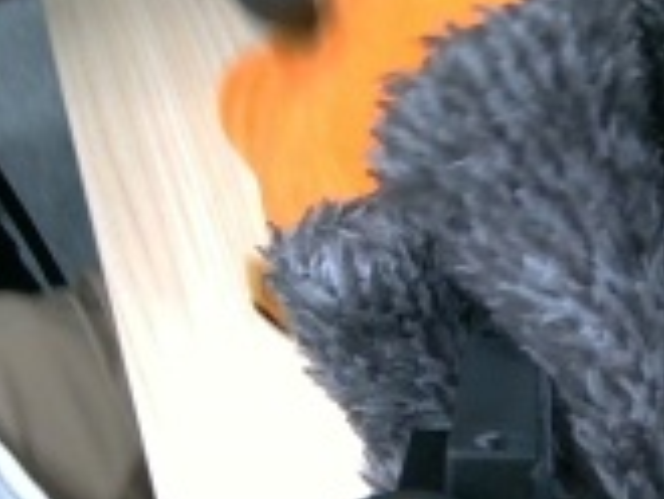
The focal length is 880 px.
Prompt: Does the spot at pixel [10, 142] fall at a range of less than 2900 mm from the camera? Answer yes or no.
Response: Yes

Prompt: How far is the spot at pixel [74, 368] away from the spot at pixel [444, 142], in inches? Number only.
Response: 11.9

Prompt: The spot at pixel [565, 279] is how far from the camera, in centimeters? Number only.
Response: 8.3

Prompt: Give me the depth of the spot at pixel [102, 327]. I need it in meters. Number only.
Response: 0.374

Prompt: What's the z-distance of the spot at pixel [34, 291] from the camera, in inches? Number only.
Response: 22.7

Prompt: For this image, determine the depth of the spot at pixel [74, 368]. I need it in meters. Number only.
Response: 0.363

